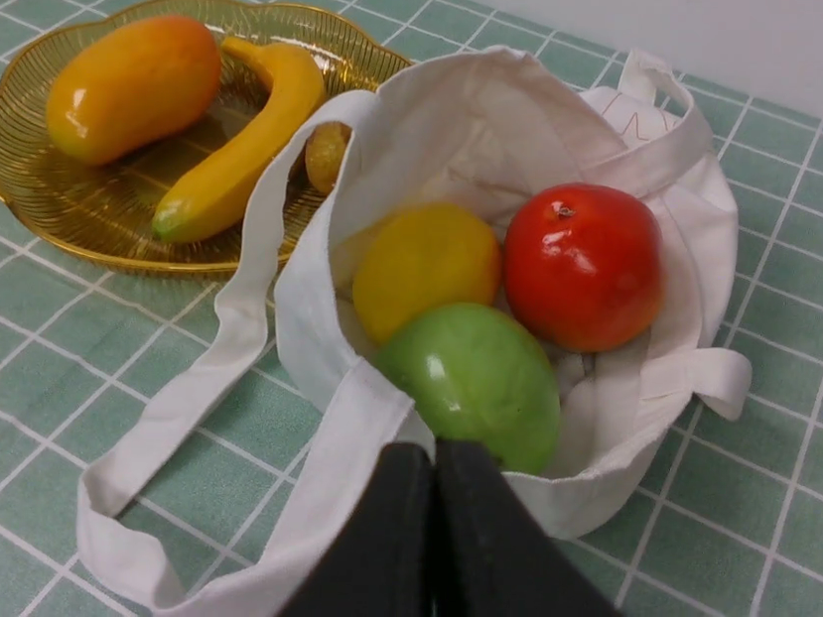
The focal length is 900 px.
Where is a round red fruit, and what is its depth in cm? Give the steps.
Pixel: (585, 236)
Edges: (583, 184), (583, 351)
Span in the image = 351 - 184 = 167 px
Actual span ~ 7.6 cm
Depth = focal length * actual span / span in the image = 900 * 7.6 / 167 = 41.0 cm
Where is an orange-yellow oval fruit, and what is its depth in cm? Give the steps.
Pixel: (134, 87)
Edges: (47, 124), (218, 49)
Span in the image = sqrt((218 - 47)**2 + (124 - 49)**2) = 187 px
Actual span ~ 10.6 cm
Depth = focal length * actual span / span in the image = 900 * 10.6 / 187 = 51.0 cm
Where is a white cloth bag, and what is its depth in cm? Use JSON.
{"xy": [479, 132], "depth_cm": 46.3}
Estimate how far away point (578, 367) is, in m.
0.434
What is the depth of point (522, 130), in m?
0.450
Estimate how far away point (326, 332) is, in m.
0.319
